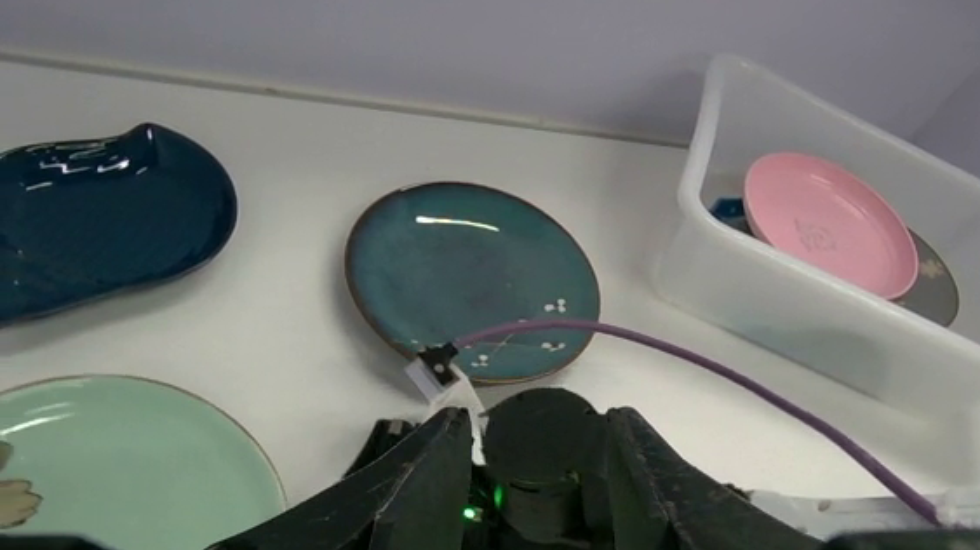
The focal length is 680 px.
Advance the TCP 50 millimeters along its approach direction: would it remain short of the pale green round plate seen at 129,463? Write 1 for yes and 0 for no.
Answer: 1
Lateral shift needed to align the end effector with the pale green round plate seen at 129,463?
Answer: Should be 10.0 inches to the left.
